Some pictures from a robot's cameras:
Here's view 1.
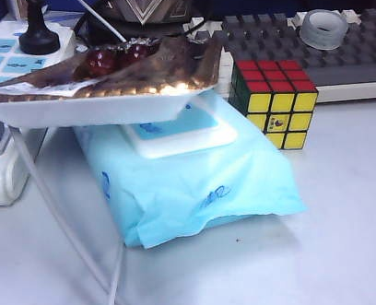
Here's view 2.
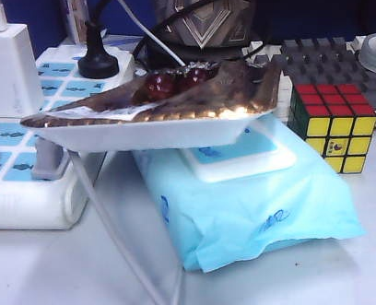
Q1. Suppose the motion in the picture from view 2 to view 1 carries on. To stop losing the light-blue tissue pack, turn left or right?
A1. left

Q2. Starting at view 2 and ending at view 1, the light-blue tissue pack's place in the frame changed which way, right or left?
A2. left

